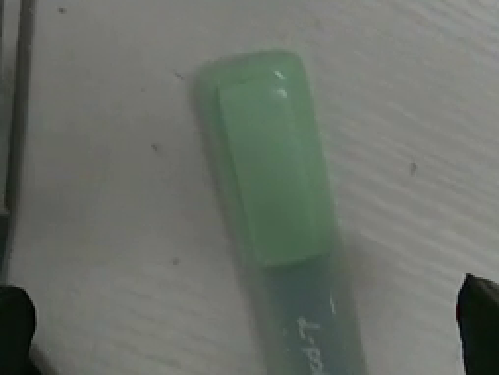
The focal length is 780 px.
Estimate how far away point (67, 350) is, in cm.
19.2
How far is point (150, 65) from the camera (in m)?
0.177
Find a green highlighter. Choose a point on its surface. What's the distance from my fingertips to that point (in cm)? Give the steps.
Where the fingertips would meet: at (243, 300), depth ≈ 14.9 cm
Green highlighter: at (287, 293), depth ≈ 17.6 cm
Forward = object depth - fingertip depth = 17.6 - 14.9 = 2.7 cm
Right of the fingertips ≈ 0.9 cm
Down from the fingertips ≈ 0.2 cm
Distance = sqrt(forward^2 + right^2 + down^2) = sqrt(2.7^2 + 0.9^2 + 0.2^2) = 2.9 cm
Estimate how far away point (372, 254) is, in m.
0.187
